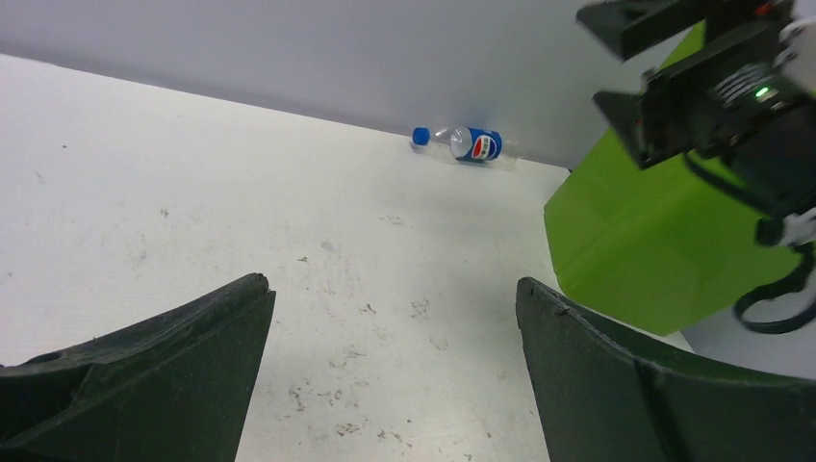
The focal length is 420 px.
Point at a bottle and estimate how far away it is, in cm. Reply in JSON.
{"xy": [463, 144], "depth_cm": 73.7}
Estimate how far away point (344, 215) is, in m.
0.558
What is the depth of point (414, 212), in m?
0.623
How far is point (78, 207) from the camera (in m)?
0.407
